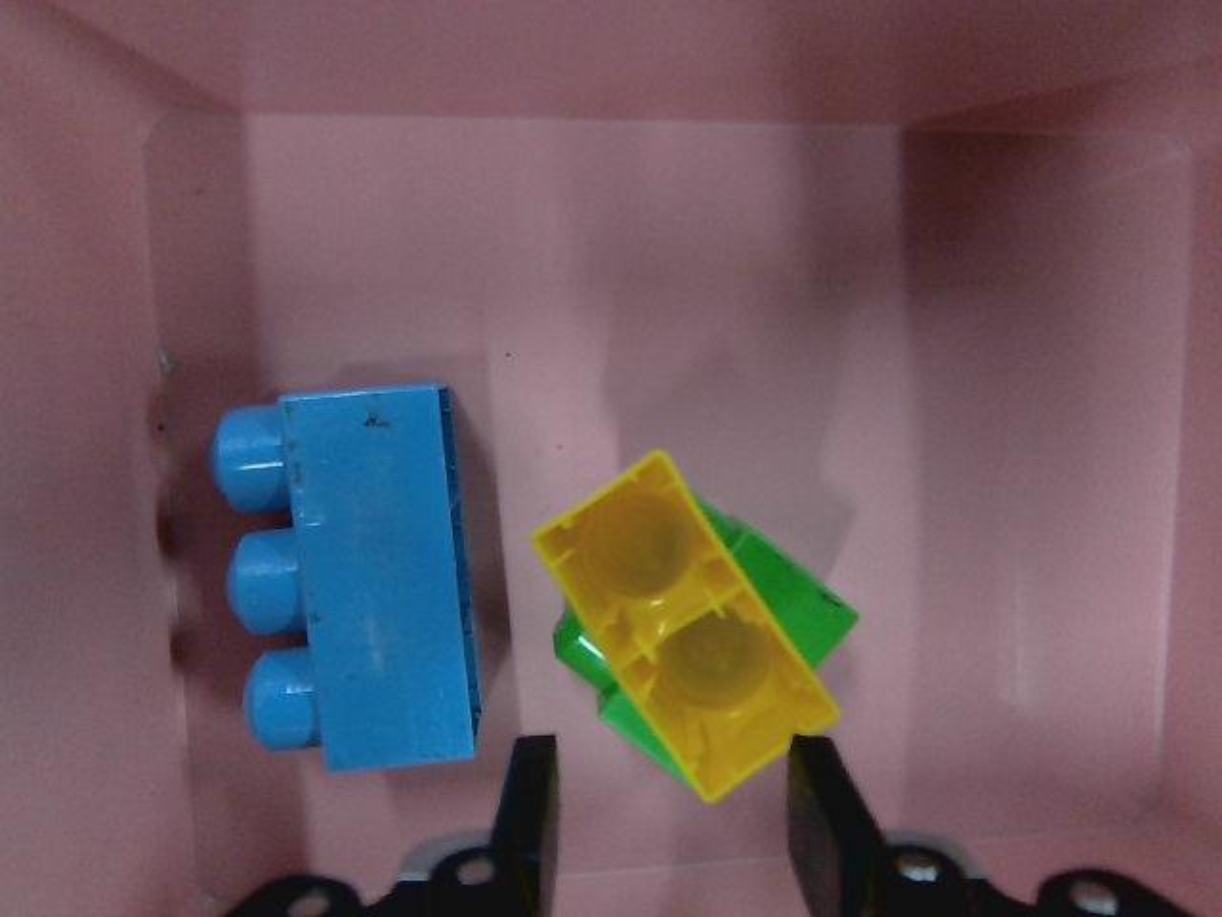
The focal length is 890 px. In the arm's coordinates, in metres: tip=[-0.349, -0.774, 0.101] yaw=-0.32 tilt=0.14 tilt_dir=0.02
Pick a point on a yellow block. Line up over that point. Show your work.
Yellow block: at (690, 639)
Going straight down, the gripper lands at: (655, 719)
Error right in the picture ≈ 0.010 m
Error up in the picture ≈ 0.016 m
Picture right, in the arm's axes = (cos(yaw), sin(yaw)) = (cos(-0.32), sin(-0.32)) = (0.949, -0.315)
Picture up, in the arm's axes = (-sin(yaw), cos(yaw)) = (0.315, 0.949)
Move = error right · picture right + error up · picture up = 0.010 · (0.949, -0.315) + 0.016 · (0.315, 0.949) = (0.015, 0.012) m
Target = tip + move = (-0.349, -0.774) + (0.015, 0.012) = (-0.334, -0.762) m
Distance to move = √(0.015² + 0.012²) = 0.019 m
Lined up before the move (within 0.02 m)? 0.019 < 0.02, so yes
